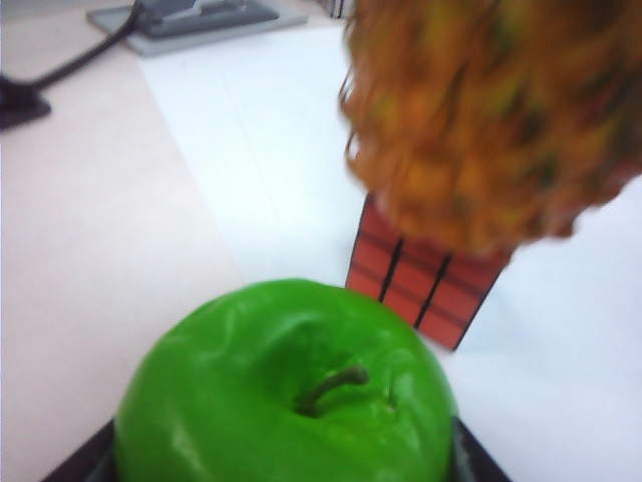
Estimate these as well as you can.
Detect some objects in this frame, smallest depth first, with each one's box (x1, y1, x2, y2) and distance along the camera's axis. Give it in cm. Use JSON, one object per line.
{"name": "orange pineapple", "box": [341, 0, 642, 255], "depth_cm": 11.5}
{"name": "red Rubik's cube", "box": [346, 196, 508, 349], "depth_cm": 18.5}
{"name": "white paper sheet", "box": [142, 27, 642, 482], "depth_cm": 20.0}
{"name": "grey metal plate", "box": [87, 0, 308, 56], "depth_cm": 38.8}

